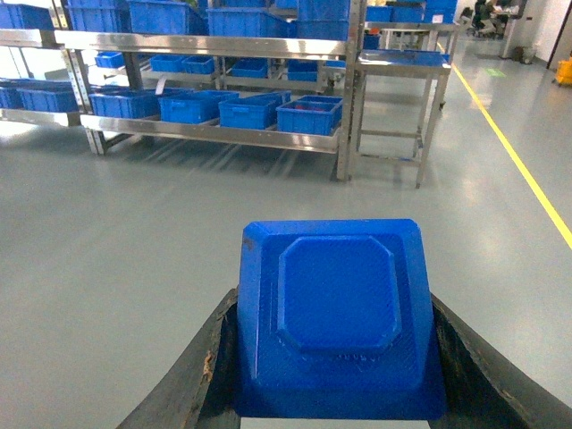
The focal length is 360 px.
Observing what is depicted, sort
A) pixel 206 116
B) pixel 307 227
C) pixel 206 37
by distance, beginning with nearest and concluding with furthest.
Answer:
1. pixel 307 227
2. pixel 206 37
3. pixel 206 116

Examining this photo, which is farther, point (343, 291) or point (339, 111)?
point (339, 111)

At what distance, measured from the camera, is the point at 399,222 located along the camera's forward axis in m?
0.09

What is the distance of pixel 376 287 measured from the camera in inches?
2.97

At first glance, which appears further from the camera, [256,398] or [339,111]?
[339,111]

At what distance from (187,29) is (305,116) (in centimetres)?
84.1

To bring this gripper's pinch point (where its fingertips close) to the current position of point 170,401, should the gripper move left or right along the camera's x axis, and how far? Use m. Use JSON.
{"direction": "left", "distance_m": 0.030}

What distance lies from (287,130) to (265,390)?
7.444 ft

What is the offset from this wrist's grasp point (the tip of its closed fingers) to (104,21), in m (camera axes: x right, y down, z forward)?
(-1.152, -1.241, 2.064)

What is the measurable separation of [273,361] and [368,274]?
0.03 meters

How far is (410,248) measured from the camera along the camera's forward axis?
84 mm

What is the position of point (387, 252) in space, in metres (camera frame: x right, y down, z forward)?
(0.021, 0.007, 0.080)

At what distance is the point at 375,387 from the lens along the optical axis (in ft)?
0.23

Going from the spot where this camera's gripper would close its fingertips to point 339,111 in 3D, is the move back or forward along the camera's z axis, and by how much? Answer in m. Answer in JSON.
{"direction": "forward", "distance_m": 2.284}

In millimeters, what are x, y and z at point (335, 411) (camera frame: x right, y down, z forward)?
(8, 38, 73)

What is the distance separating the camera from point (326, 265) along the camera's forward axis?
3.09 inches

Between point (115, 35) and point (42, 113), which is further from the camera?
point (42, 113)

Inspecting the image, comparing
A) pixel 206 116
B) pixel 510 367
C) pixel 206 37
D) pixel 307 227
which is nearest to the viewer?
pixel 510 367

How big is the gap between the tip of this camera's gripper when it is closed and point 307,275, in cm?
2.6

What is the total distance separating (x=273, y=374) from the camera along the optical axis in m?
0.07

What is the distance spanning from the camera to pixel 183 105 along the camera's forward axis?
7.921 ft

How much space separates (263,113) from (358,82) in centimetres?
61.5

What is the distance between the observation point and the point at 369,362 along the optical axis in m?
0.07

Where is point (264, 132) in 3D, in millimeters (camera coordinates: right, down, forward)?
(-184, -570, 2279)

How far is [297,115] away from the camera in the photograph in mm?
2197

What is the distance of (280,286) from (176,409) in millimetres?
30

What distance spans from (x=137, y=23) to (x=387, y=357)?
2.50 meters
